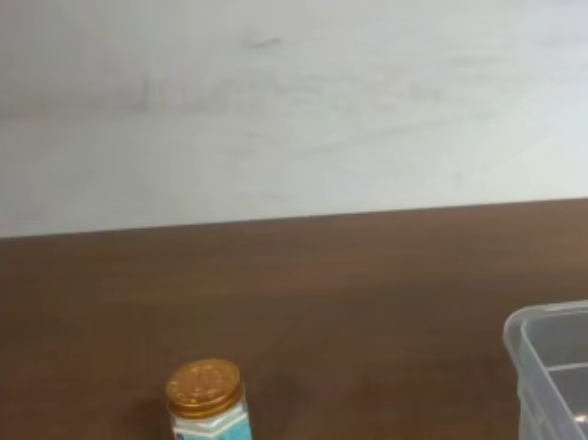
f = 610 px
Operator: How far away from the viewer does the gold lid sit? (in cm) Just the number.
Robot: 30.9
Operator: How wide does the gold lid measure? (in cm) Just the number.
Robot: 3.8
